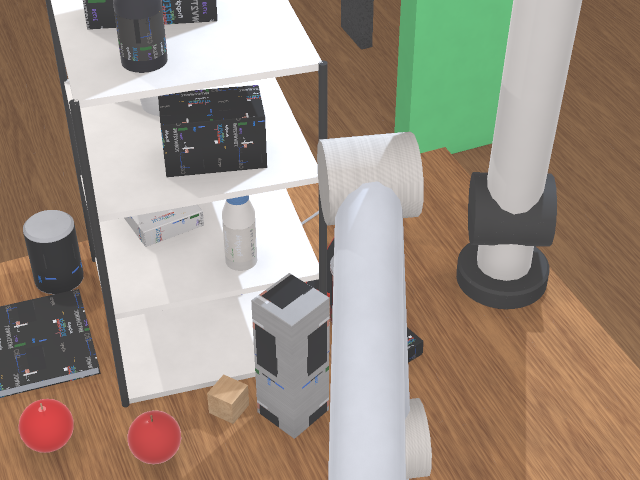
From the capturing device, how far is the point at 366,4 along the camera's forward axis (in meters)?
3.624

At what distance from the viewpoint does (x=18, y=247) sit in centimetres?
297.0

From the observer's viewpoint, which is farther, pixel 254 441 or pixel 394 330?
pixel 254 441

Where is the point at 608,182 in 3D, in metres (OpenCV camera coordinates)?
(0.815, -0.162, 3.178)

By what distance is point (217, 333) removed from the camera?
161.3 cm

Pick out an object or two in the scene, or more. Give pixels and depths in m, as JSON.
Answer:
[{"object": "bottle", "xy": [239, 233], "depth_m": 1.435}, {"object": "can", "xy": [53, 251], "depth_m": 1.631}]

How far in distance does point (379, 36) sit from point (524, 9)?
250.0 cm

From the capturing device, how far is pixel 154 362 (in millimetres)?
1570

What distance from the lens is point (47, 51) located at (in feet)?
12.226

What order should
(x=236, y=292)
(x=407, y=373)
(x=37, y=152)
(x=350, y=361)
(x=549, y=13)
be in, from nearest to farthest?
1. (x=350, y=361)
2. (x=407, y=373)
3. (x=549, y=13)
4. (x=236, y=292)
5. (x=37, y=152)

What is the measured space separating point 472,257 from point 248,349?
1.219 feet

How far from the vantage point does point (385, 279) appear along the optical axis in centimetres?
107.6

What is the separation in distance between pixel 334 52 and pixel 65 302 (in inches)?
87.48

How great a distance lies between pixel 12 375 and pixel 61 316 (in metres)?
0.125

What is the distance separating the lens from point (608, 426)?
1.492 metres

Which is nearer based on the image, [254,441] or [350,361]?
[350,361]

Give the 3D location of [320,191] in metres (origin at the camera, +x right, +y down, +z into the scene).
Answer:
(0.001, -0.052, 1.205)

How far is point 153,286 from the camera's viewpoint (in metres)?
1.454
